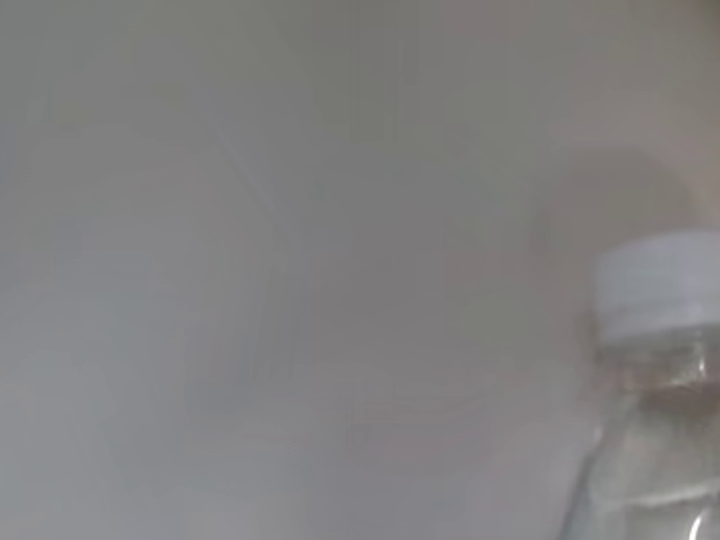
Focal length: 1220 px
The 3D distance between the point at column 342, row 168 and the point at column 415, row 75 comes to 25 mm.
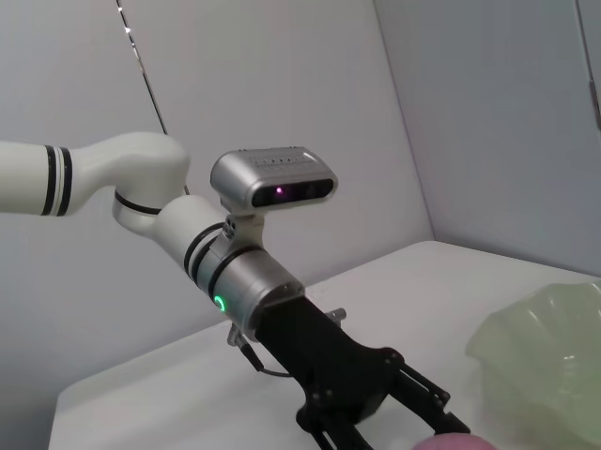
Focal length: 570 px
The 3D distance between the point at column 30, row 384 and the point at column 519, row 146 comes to 709 mm.
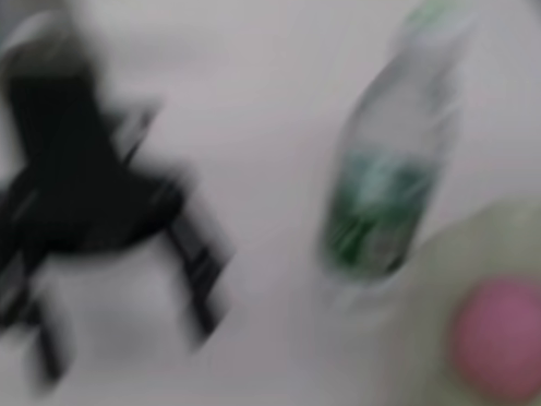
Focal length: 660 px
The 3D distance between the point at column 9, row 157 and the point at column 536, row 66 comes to 536 mm.
